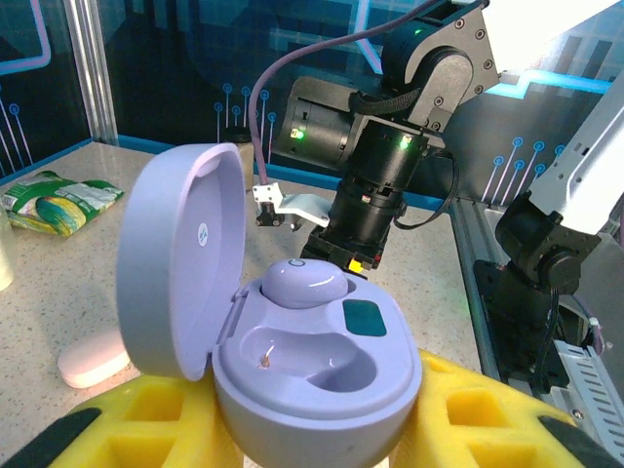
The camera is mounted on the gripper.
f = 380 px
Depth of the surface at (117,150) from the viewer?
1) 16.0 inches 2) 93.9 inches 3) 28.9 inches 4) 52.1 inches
3) 28.9 inches
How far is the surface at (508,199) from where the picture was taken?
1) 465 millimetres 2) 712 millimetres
2) 712 millimetres
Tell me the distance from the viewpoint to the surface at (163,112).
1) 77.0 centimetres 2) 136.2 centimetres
1) 77.0 centimetres
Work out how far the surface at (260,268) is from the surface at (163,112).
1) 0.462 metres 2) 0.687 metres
1) 0.462 metres
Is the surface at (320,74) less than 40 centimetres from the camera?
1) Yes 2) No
2) No
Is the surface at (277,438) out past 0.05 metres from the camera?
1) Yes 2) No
1) Yes
